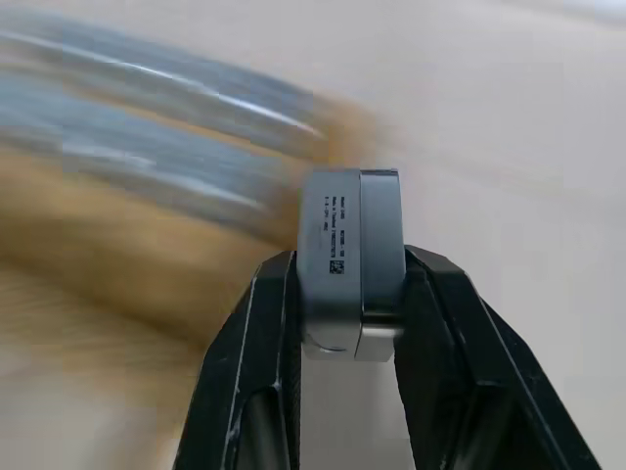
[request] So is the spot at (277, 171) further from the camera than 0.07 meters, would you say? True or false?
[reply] True
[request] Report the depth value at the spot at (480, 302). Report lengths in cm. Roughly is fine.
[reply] 7 centimeters
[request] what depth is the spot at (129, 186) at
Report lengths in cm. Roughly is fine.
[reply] 15 centimeters
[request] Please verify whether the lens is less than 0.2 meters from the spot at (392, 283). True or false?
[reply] True
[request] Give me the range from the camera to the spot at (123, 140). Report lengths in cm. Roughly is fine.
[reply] 15 centimeters
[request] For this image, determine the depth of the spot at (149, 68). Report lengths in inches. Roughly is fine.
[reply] 7 inches
